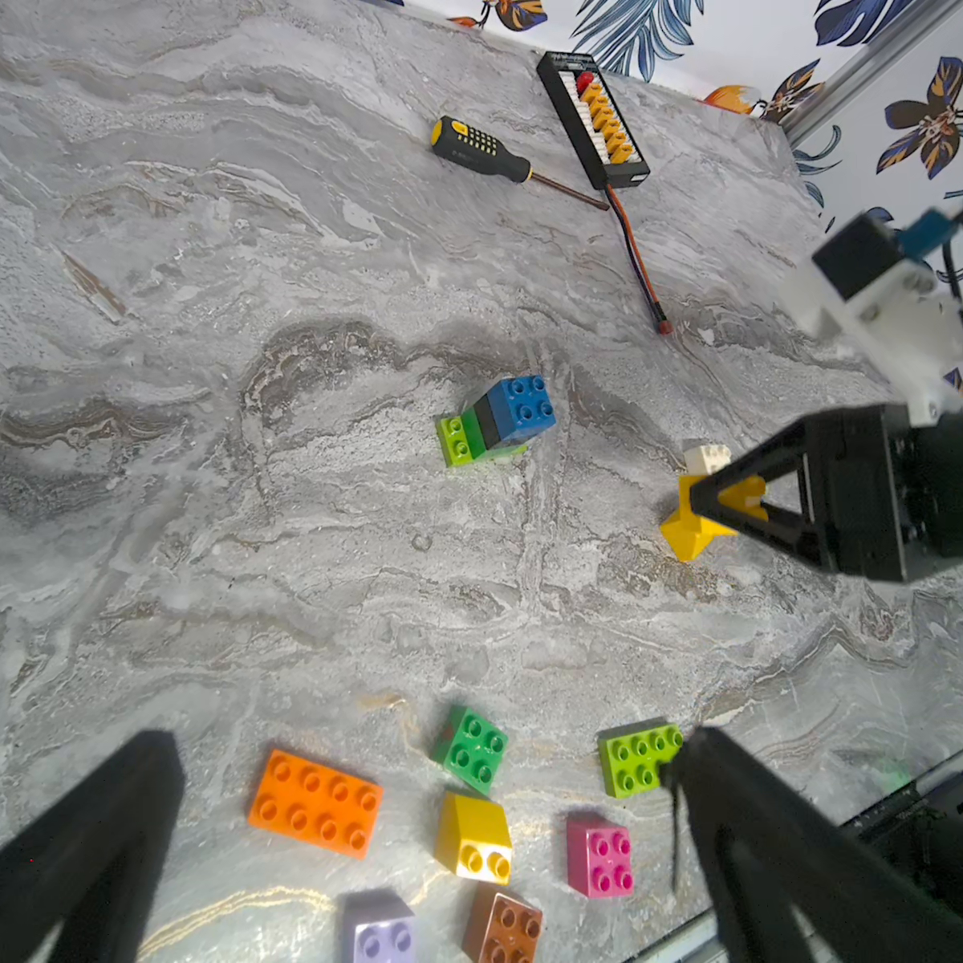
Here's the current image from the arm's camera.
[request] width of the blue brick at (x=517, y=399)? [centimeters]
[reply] 3.9 centimeters
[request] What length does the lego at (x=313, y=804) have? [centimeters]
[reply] 6.2 centimeters
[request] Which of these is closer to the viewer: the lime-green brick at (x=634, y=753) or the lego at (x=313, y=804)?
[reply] the lego
